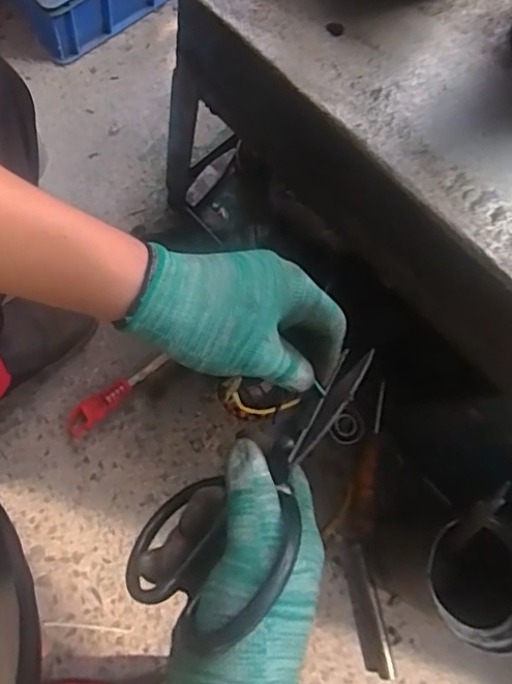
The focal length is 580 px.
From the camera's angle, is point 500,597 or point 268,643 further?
point 500,597

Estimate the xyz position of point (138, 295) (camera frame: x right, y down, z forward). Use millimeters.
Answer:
(-67, -27, 324)

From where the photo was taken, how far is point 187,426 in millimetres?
805

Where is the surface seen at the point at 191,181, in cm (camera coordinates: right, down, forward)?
(-9.5, -23.9, 82.9)

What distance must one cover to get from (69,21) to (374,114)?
58.1cm

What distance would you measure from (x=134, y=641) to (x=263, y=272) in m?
0.588

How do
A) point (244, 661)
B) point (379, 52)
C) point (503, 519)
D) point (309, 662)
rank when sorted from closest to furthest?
point (244, 661) < point (379, 52) < point (503, 519) < point (309, 662)

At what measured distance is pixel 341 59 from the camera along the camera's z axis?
1.408ft

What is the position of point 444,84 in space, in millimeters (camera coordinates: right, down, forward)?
(144, -200, 441)

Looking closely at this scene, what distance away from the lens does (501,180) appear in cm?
43.3

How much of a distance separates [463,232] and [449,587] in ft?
1.644

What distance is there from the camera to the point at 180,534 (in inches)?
14.10

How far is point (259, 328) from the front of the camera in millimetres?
344

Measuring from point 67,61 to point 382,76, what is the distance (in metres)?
0.627

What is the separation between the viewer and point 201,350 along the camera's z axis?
33.8 centimetres

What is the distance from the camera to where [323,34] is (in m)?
0.430

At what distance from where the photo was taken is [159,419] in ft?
2.633

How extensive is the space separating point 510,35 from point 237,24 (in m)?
0.216

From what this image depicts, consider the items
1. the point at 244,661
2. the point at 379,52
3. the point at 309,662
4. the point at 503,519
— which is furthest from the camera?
the point at 309,662

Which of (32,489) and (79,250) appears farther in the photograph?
(32,489)

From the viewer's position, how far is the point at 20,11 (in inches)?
32.57

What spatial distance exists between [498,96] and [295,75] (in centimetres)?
15.6
